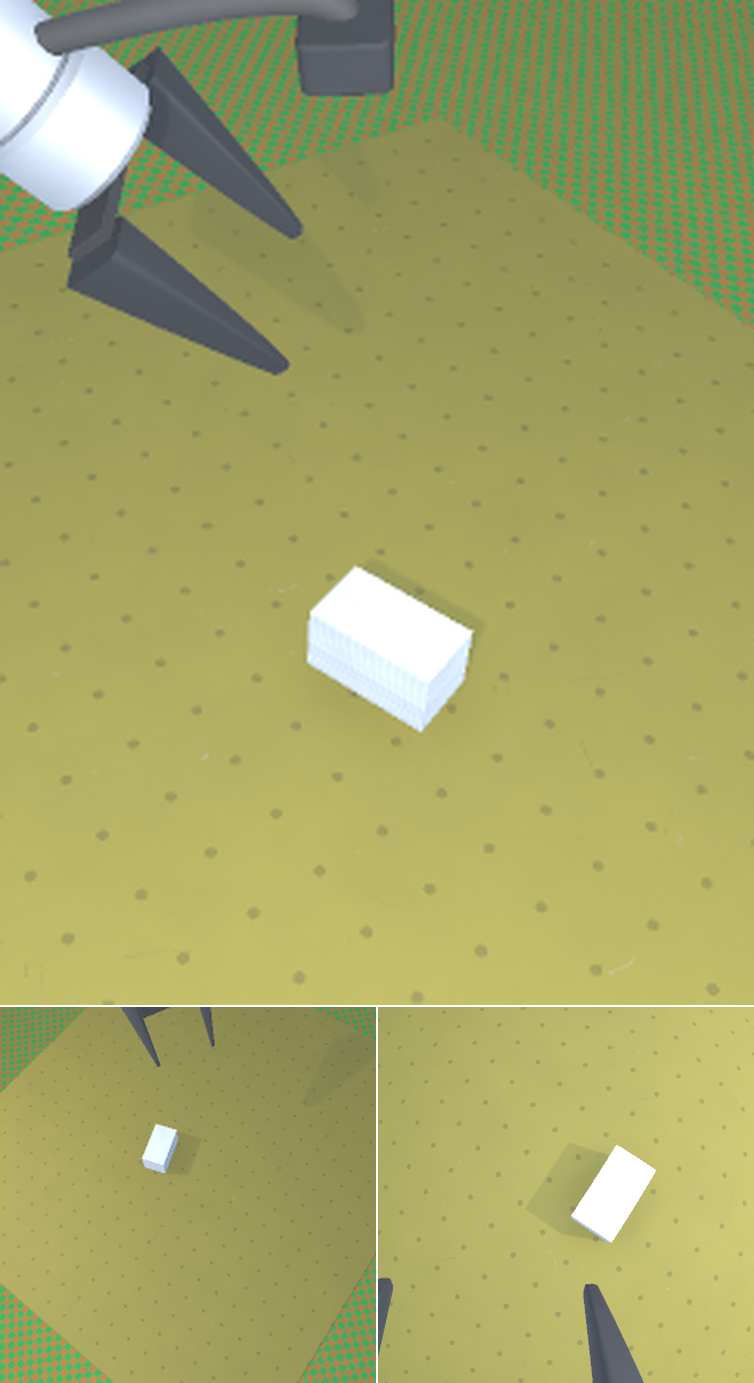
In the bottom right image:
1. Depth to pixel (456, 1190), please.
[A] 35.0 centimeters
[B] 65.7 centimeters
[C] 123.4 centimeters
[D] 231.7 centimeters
[A] 35.0 centimeters
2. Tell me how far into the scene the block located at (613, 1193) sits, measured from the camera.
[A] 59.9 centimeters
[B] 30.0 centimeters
[B] 30.0 centimeters
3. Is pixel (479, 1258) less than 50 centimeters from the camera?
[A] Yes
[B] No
[A] Yes
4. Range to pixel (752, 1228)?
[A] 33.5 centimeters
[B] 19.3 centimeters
[A] 33.5 centimeters
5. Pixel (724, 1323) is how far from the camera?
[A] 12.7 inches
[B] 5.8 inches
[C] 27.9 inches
[A] 12.7 inches
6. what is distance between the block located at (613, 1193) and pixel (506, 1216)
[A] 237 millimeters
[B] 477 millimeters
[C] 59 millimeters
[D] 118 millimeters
[D] 118 millimeters
